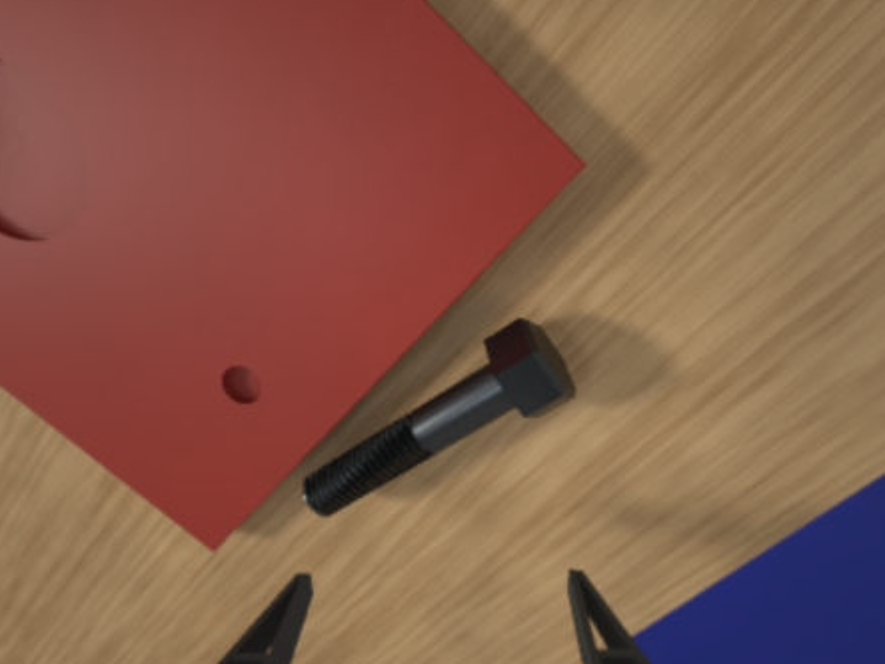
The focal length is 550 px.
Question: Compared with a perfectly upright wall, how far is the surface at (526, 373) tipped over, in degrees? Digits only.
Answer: 89

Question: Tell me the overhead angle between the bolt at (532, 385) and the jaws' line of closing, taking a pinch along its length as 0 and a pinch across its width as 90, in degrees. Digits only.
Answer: 35

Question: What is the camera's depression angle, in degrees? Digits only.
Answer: 69

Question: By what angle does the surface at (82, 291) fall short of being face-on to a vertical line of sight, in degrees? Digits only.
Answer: 0

